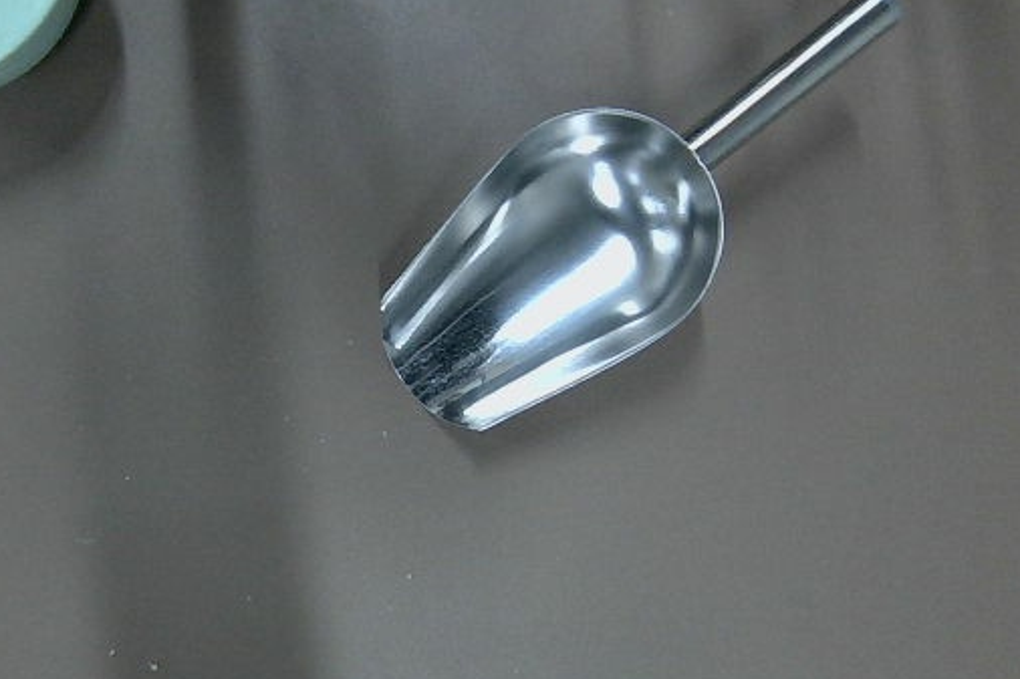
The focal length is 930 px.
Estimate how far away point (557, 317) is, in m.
0.382
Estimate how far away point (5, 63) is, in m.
0.372
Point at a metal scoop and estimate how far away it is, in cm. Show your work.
Location: (581, 248)
Edge pixels: (570, 113), (717, 259)
Span in the image = sqrt((717 - 570)^2 + (259 - 113)^2) = 207 px
Physical span: about 8.3 cm
Depth = focal length * physical span / span in the image = 930 * 8.3 / 207 = 37.3 cm
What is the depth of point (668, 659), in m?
0.402
